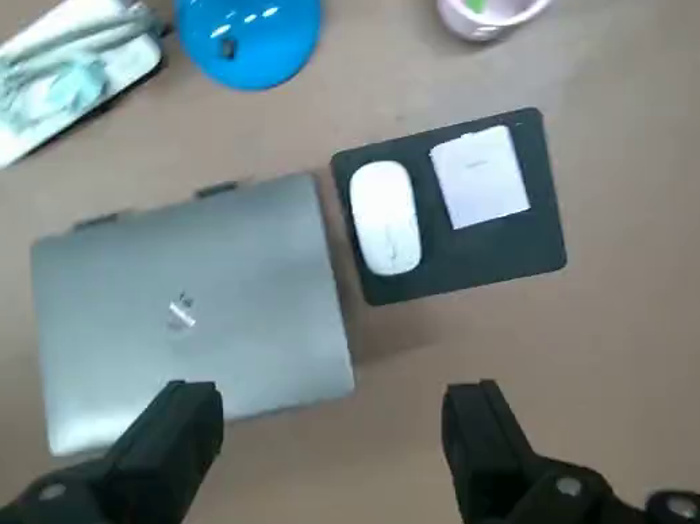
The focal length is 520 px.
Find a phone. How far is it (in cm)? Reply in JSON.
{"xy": [480, 177], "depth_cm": 49.6}
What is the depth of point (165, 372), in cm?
49.1
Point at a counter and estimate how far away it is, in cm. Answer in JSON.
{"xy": [688, 359], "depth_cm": 53.1}
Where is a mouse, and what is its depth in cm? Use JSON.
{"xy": [384, 215], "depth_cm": 50.1}
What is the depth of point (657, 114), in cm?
48.6
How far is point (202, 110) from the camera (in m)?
0.521
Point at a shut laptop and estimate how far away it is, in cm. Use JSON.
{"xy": [195, 304], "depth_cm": 49.7}
